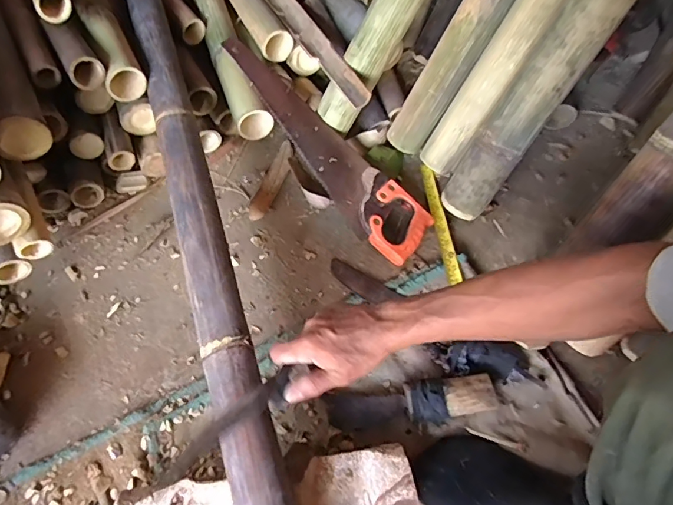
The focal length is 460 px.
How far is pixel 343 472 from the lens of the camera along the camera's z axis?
547 millimetres

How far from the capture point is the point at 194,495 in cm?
51.6

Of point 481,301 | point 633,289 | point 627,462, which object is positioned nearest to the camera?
point 627,462

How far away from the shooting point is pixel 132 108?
74.5cm

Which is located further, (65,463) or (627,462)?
(65,463)

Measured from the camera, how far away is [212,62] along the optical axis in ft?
2.826

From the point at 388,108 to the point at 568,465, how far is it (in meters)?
0.633

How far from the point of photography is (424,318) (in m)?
0.502

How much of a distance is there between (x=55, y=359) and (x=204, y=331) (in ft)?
0.848

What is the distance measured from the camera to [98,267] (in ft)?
2.355

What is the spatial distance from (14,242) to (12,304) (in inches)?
5.18

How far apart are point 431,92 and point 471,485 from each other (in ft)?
1.883

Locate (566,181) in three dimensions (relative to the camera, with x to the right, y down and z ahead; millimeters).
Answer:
(407, -129, 859)

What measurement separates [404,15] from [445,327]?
19.18 inches

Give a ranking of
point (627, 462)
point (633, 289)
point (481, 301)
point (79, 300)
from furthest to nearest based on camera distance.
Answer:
1. point (79, 300)
2. point (481, 301)
3. point (633, 289)
4. point (627, 462)

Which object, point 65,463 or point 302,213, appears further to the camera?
point 302,213

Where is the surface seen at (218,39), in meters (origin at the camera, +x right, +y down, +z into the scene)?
(-0.225, -0.408, 0.850)

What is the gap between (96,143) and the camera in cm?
74.8

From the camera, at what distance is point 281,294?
0.723 m

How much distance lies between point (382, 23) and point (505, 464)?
2.093 feet

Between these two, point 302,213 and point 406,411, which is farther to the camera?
point 302,213

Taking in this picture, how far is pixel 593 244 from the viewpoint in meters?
0.585

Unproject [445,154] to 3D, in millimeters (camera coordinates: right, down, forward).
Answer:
(188, -172, 819)
